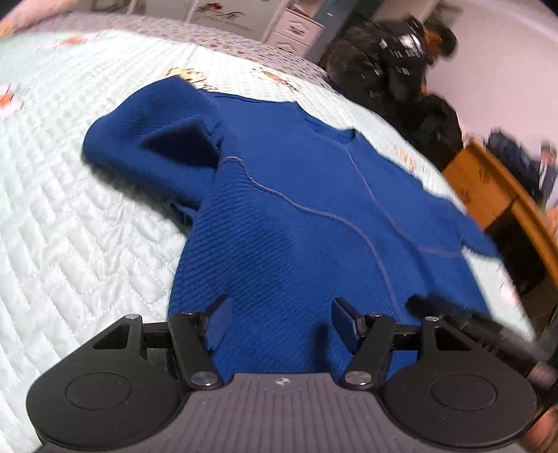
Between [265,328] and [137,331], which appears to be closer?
[137,331]

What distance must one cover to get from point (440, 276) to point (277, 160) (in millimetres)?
246

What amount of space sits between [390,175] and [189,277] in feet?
1.282

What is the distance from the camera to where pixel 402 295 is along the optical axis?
0.228 m

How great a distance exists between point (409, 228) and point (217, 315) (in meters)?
0.294

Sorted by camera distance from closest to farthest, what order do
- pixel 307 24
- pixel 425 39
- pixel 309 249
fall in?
pixel 309 249 → pixel 425 39 → pixel 307 24

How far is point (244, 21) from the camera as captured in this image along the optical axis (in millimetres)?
1676

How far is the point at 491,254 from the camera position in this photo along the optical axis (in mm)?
450

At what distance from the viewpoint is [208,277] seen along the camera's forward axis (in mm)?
146

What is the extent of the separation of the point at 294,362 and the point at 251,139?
0.232 m

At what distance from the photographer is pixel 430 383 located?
5.0 centimetres

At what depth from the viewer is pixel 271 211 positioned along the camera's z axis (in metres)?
0.199

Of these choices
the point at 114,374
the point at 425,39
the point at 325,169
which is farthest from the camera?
the point at 425,39

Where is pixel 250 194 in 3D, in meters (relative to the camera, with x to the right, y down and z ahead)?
(-0.025, -0.031, 0.189)

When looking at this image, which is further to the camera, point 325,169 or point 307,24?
point 307,24

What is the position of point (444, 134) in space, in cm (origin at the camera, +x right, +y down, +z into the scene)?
(89.8, -57.5, 117.5)

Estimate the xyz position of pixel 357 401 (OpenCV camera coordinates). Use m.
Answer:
(0.017, 0.037, 0.049)

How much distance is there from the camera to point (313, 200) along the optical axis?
0.255 meters

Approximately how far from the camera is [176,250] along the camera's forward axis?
0.162 metres

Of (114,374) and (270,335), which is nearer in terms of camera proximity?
(114,374)

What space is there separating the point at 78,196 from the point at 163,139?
0.083 m

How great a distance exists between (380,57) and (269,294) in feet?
3.253

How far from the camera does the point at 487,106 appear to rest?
1364 mm
